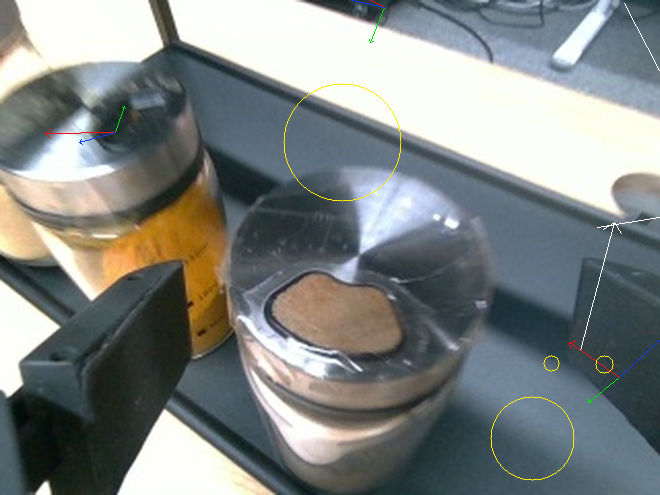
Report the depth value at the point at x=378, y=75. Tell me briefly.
0.338 metres or so.
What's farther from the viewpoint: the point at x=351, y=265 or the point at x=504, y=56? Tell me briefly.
Probably the point at x=504, y=56.
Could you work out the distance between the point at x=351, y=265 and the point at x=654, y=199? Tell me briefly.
~0.256 metres
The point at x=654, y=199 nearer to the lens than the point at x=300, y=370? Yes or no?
no
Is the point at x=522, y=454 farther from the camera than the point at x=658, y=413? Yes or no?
yes
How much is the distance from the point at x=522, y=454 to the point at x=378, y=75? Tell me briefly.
About 0.272 metres.
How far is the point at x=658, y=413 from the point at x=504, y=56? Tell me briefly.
Straight line: 1.854 metres.
